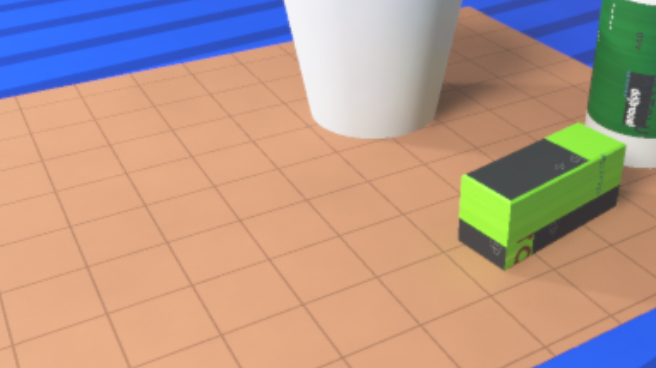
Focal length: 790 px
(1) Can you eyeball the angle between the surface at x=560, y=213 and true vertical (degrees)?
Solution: 0
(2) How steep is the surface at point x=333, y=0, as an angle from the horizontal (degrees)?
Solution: 80
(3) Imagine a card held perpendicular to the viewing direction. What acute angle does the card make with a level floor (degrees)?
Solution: 58
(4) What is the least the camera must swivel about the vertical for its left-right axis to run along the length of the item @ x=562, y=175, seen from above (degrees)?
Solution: 36
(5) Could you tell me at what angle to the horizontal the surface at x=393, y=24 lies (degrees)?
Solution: 80
